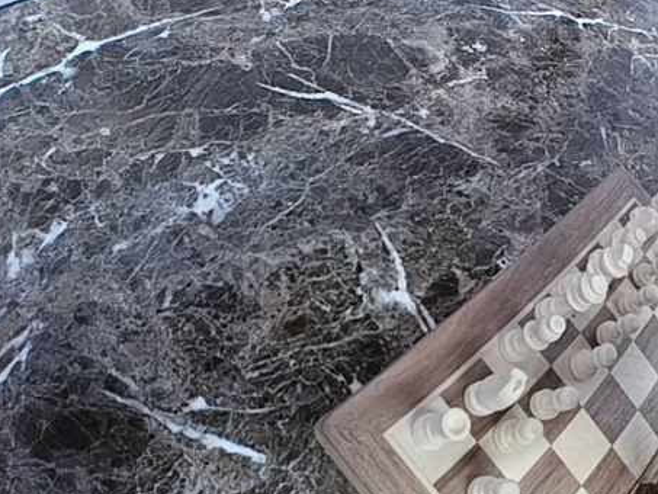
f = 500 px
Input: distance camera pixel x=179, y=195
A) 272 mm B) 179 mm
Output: A) 272 mm
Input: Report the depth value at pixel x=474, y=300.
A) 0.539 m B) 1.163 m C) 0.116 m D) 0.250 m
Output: D) 0.250 m
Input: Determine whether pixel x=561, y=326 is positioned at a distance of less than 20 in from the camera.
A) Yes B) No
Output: A) Yes
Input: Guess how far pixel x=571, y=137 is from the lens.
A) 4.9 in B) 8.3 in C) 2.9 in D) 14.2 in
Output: D) 14.2 in
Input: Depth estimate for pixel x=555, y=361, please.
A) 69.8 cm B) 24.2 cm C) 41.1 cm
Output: B) 24.2 cm
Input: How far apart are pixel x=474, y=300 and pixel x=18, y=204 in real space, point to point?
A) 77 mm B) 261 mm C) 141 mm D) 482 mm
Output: B) 261 mm
